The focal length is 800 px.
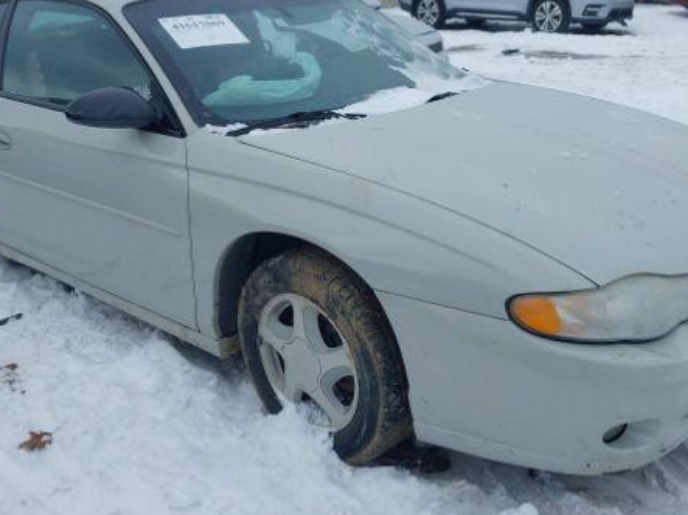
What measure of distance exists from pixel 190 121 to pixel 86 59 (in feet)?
2.61

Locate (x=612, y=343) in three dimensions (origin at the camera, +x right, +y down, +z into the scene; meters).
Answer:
(0.70, 0.22, 2.10)

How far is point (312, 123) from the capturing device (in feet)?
9.26

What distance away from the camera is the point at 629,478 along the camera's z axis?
2.63 metres

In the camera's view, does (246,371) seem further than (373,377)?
Yes

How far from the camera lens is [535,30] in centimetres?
1425

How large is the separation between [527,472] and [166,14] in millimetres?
2181

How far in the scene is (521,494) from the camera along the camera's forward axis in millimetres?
2582

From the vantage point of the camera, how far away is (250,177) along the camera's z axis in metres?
2.62

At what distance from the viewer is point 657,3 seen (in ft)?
62.7

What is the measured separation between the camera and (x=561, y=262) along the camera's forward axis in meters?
2.13

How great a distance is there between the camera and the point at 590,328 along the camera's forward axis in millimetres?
2090

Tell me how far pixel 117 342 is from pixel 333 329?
4.22ft

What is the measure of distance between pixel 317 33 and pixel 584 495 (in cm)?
213

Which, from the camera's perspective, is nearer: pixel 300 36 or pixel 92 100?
pixel 92 100

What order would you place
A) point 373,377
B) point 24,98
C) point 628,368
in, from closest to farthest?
point 628,368, point 373,377, point 24,98

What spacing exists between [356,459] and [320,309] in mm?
511

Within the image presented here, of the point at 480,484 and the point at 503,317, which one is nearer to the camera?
the point at 503,317

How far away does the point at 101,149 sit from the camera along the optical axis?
3076 mm

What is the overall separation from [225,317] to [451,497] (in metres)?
1.01

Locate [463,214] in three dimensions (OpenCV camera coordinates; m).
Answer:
(0.34, -0.12, 2.24)

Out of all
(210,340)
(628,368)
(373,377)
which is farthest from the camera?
(210,340)

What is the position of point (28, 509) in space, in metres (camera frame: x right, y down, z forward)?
(-1.00, 0.80, 2.56)
